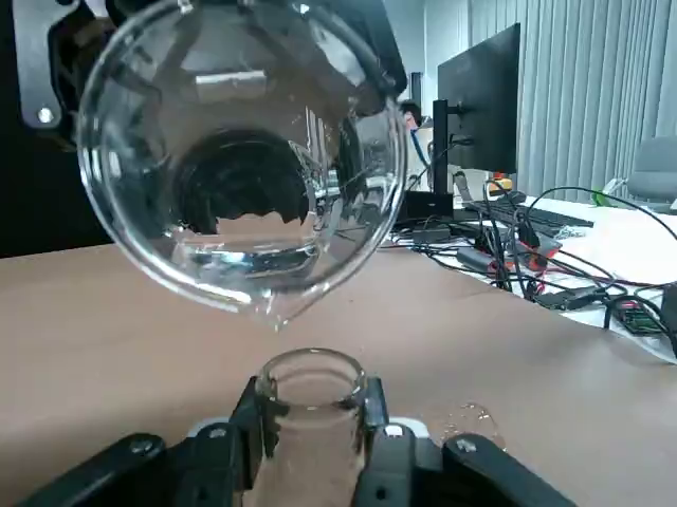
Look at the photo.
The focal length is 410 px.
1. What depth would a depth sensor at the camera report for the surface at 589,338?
around 0.452 metres
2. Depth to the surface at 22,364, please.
around 0.493 metres
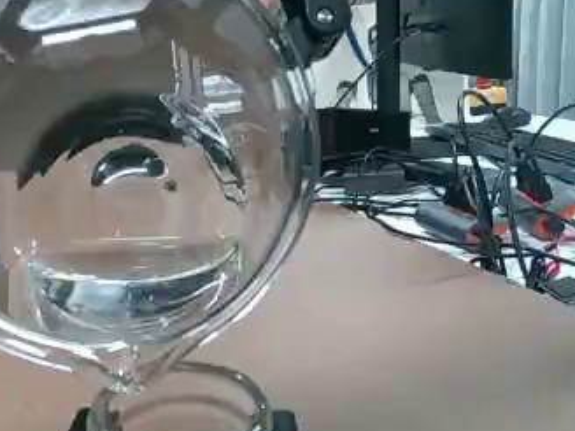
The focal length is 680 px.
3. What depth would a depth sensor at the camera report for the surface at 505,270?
around 0.639 metres
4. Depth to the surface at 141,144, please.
around 0.168 metres
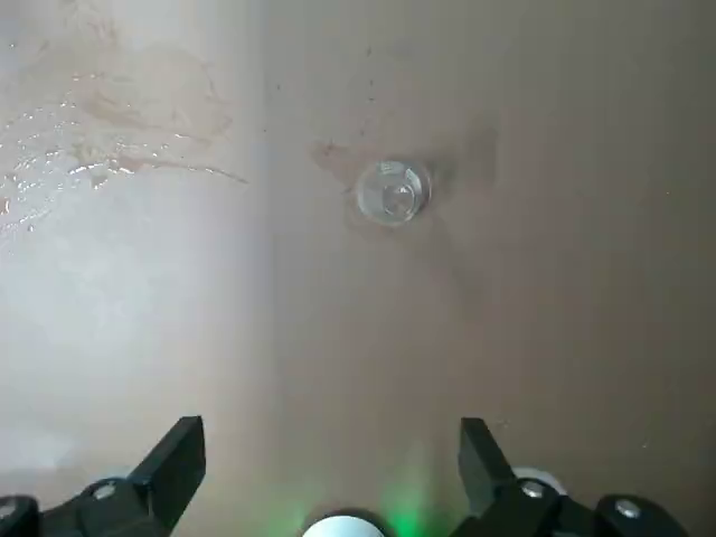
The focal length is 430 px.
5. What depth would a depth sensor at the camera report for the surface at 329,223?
around 0.582 metres
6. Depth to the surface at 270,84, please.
around 0.546 metres
